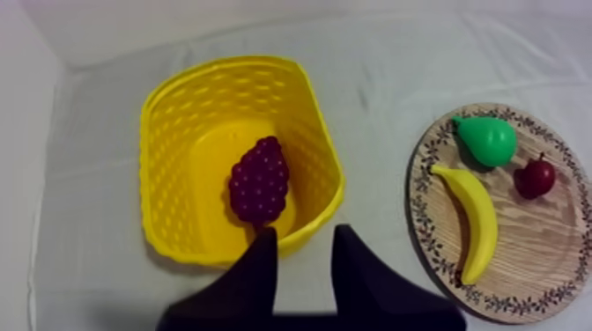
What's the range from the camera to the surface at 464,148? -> Roughly 43.6 centimetres.
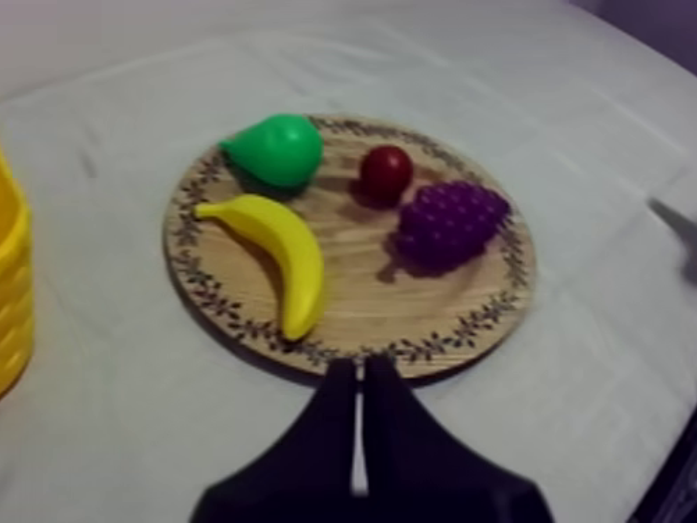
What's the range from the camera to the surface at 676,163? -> Roughly 68.2 centimetres.
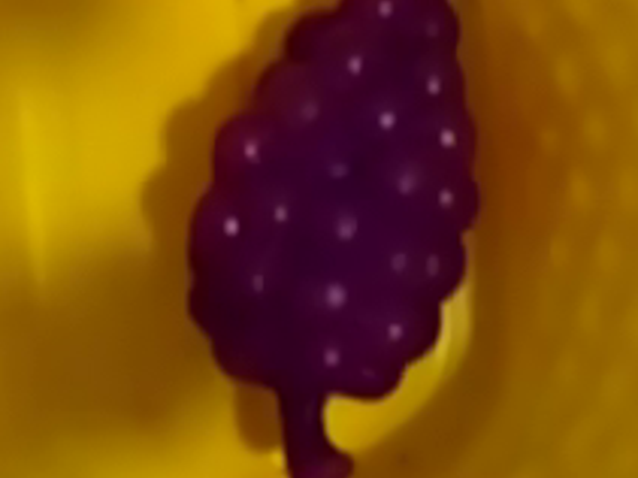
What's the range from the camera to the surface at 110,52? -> Roughly 32.0 centimetres.
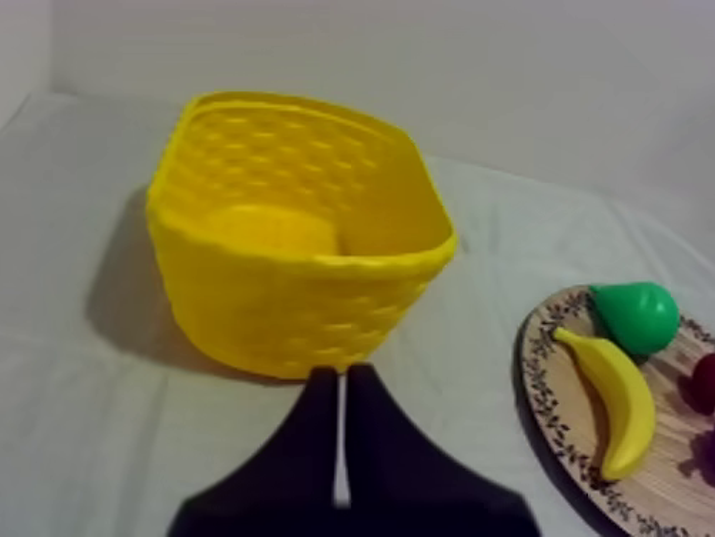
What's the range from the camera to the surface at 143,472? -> Roughly 28.0 centimetres.
